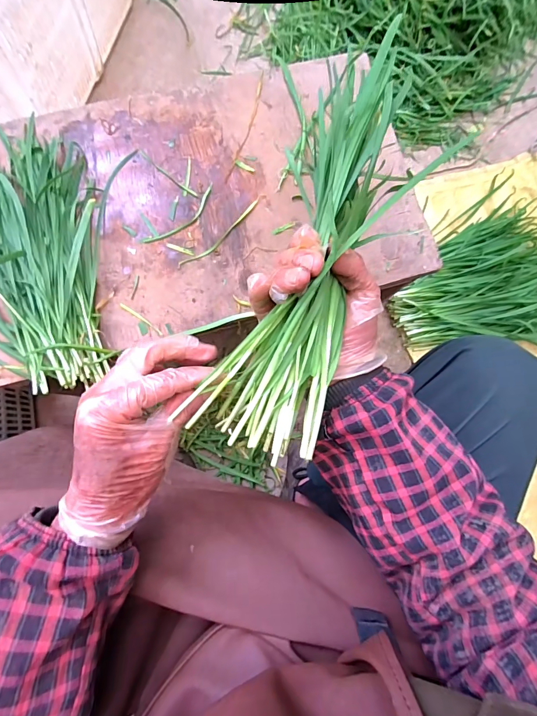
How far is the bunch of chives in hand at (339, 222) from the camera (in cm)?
26.3
